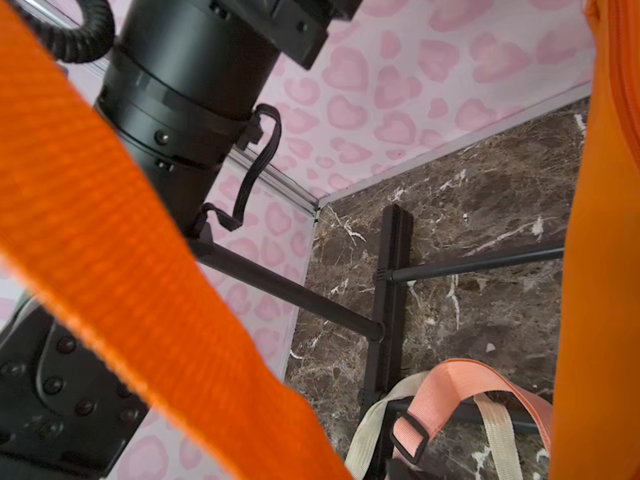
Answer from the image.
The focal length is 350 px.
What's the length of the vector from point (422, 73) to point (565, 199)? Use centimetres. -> 24.0
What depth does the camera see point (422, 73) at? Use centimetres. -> 47.6
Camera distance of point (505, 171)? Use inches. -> 17.8
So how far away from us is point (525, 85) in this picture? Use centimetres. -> 43.9
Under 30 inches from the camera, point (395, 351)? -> Yes
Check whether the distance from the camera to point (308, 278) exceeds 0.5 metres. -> Yes
